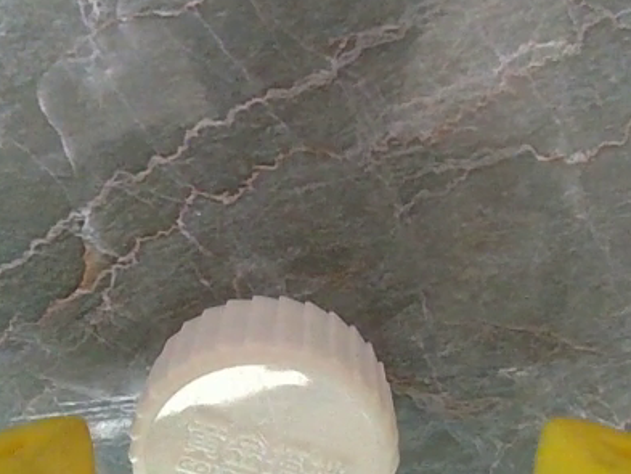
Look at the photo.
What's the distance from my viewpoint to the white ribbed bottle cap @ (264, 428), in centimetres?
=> 9.2 centimetres.
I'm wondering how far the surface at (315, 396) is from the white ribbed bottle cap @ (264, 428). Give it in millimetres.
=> 9 millimetres.
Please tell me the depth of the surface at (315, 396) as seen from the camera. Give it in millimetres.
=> 90 millimetres.
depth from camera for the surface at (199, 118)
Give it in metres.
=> 0.092 metres.
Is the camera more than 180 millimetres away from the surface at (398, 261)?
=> No.
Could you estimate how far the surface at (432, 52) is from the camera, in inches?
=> 3.5 inches.
